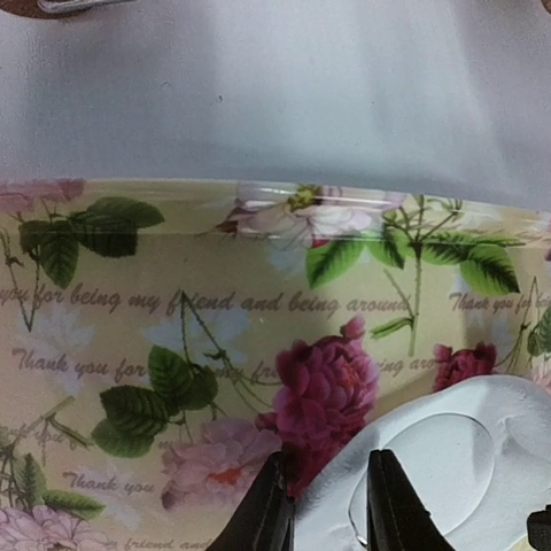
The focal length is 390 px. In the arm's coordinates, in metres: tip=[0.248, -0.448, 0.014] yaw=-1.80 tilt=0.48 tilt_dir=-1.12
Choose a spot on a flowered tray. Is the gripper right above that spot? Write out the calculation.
Flowered tray: pixel (176, 332)
Where the gripper would land: (333, 465)
Gap right in the picture ≈ -0.036 m
Gap up in the picture ≈ 0.038 m
Picture right, in the arm's axes = (cos(yaw), sin(yaw)) = (cos(-1.80), sin(-1.80)) = (-0.227, -0.974)
Picture up, in the arm's axes = (-sin(yaw), cos(yaw)) = (0.974, -0.227)
Move = gap right × picture right + gap up × picture up = -0.036 × (-0.227, -0.974) + 0.038 × (0.974, -0.227) = (0.045, 0.026) m
New position = tip + move = (0.248, -0.448) + (0.045, 0.026) = (0.293, -0.422) m
Length of the move = √(0.045² + 0.026²) = 0.052 m
Lined up (within 0.02 m)? 0.052 ≥ 0.02, so no
